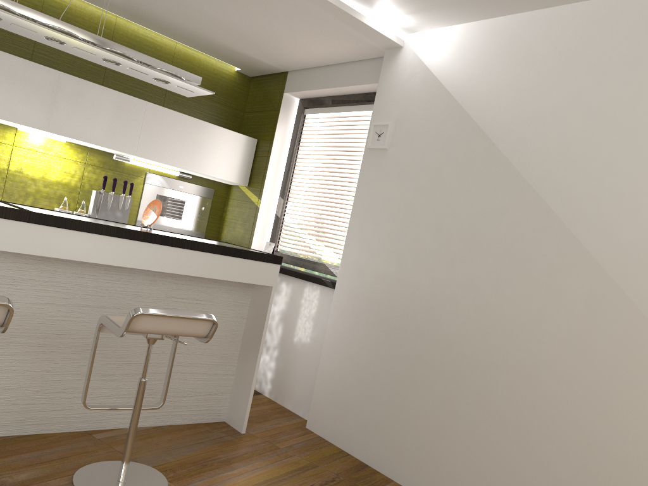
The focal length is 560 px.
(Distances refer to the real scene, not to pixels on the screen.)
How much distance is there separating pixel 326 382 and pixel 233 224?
6.39 feet

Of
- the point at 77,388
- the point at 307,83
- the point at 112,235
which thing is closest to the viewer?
the point at 112,235

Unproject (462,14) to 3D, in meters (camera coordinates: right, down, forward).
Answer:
(0.81, -1.34, 3.30)

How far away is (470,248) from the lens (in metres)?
3.13

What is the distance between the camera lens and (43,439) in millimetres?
2846

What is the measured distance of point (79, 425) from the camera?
119 inches

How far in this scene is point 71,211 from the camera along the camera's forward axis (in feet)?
14.4

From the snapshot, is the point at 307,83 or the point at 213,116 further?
the point at 213,116

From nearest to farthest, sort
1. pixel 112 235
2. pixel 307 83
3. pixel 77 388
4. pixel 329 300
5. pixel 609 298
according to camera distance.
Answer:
pixel 609 298 < pixel 112 235 < pixel 77 388 < pixel 329 300 < pixel 307 83

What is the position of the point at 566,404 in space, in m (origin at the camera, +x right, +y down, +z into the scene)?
(1.13, 0.75, 2.62)

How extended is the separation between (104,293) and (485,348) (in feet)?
6.74

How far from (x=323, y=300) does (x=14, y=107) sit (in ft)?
8.13

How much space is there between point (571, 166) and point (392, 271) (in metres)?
1.23

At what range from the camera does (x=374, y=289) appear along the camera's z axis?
11.8 feet

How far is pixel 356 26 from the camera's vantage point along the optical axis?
358cm

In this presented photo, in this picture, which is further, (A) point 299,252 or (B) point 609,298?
(A) point 299,252

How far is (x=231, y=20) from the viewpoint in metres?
3.93

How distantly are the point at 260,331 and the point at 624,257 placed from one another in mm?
2080

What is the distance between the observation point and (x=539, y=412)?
2.71 metres

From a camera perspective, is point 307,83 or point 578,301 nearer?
point 578,301

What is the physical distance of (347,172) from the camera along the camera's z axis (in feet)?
14.5

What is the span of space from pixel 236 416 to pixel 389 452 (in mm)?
988

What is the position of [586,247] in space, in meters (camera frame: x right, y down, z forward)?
(1.25, 0.02, 2.66)
